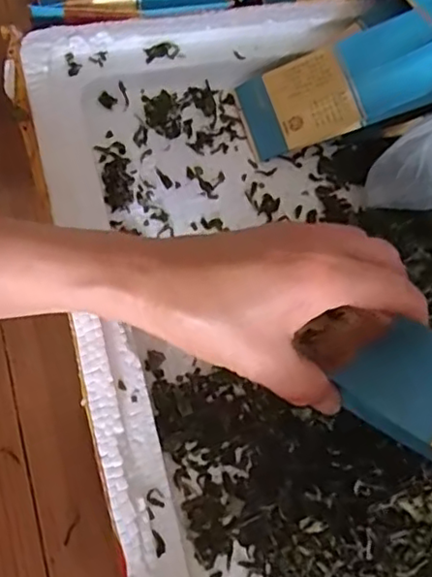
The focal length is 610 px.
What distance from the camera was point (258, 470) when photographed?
33.6 centimetres

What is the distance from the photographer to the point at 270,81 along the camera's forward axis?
1.283ft

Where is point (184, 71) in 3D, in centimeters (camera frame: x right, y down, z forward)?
(-2.1, -13.9, 38.2)

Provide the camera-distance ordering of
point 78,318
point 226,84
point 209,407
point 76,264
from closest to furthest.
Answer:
point 76,264 → point 78,318 → point 209,407 → point 226,84

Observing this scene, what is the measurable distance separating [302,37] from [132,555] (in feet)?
1.063

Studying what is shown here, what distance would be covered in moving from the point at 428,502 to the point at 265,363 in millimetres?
115

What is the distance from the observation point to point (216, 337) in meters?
0.267

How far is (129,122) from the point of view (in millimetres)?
375

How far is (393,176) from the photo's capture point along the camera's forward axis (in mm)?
367

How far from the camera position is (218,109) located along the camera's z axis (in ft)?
1.291

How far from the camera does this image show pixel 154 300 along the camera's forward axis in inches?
10.24

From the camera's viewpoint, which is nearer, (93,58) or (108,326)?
(108,326)

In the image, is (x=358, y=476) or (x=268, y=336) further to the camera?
(x=358, y=476)

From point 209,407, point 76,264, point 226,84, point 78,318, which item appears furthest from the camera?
point 226,84

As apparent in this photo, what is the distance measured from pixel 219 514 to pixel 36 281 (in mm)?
155

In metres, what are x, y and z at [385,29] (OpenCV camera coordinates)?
(0.102, -0.158, 0.372)

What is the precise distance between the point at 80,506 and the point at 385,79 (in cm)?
30.2

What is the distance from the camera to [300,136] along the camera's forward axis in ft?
1.260

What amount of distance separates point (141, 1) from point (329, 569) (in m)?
0.334

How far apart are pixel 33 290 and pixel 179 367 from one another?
10.4 centimetres

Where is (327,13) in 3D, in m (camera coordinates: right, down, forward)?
(0.073, -0.183, 0.402)

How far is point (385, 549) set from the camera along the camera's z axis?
32.0 centimetres
